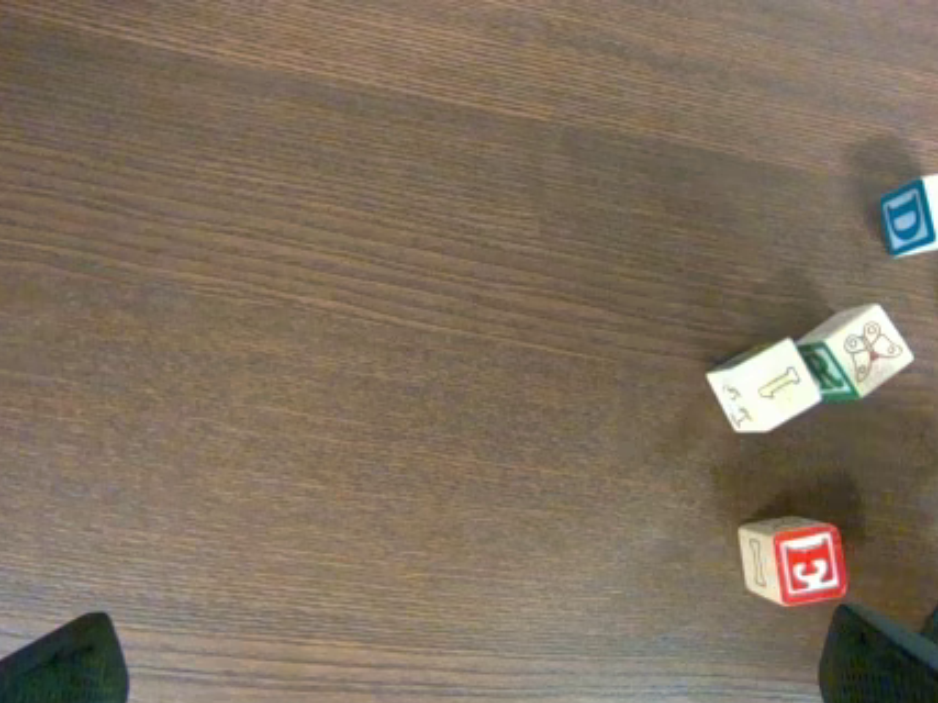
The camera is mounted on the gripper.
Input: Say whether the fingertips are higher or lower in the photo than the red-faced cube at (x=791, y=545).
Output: Lower.
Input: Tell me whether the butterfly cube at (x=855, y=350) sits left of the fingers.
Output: No.
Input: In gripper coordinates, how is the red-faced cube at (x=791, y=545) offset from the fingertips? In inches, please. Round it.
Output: 5 in to the right, 4 in down, 7 in forward.
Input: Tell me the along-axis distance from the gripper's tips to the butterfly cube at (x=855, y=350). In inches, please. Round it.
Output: 8 in.
